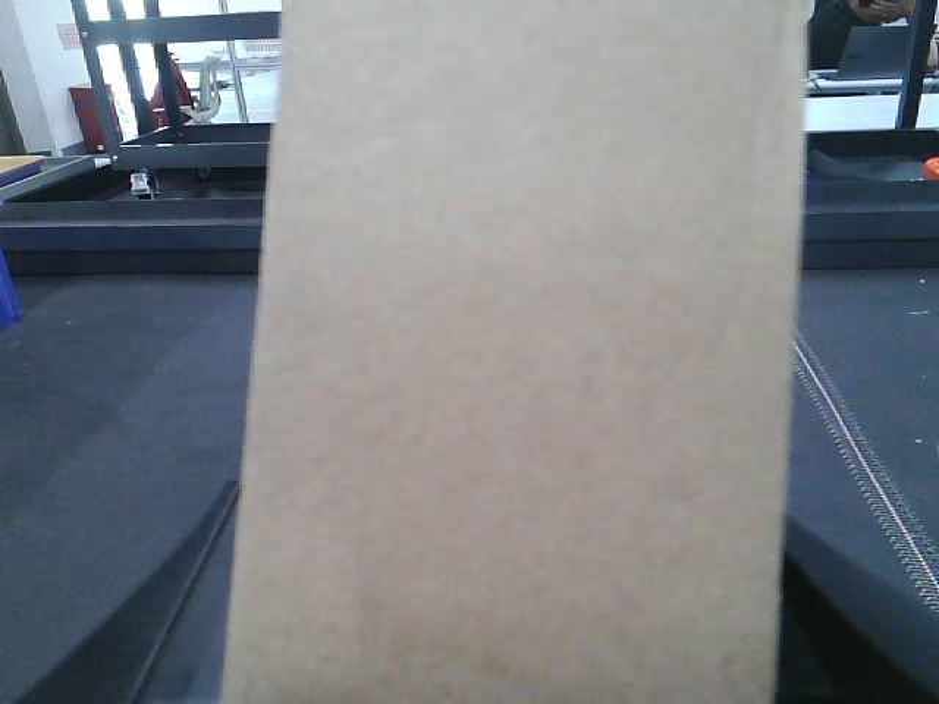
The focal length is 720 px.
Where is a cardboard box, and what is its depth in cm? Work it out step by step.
Position in the image: (528, 338)
Opposite edges: (255, 336), (790, 367)
Size in pixels = √((790 − 255)² + (367 − 336)²) = 536 px
Actual size ≈ 5.7 cm
Distance from the camera = focal length × actual size / size in pixels = 720 × 5.7 / 536 = 7.7 cm
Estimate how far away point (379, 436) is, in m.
0.078
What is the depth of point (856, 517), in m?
0.518
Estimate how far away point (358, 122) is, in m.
0.078
